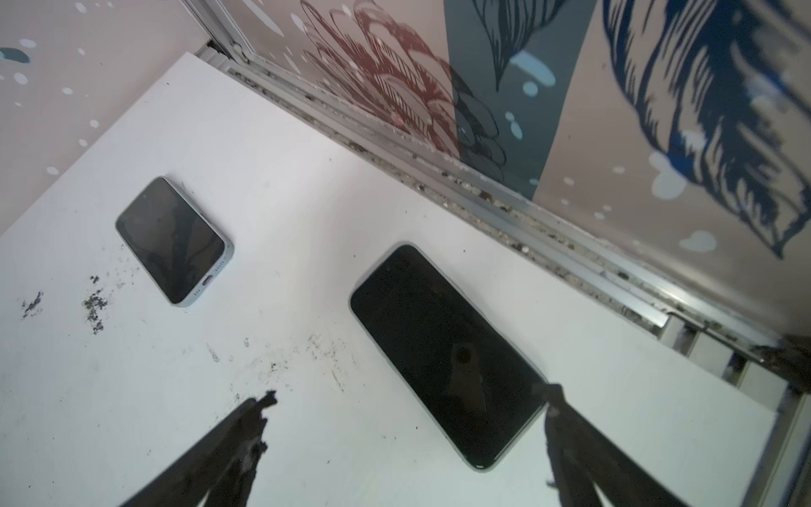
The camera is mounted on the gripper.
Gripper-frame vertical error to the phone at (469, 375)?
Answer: 7.6 centimeters down
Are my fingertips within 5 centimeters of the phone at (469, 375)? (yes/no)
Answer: no
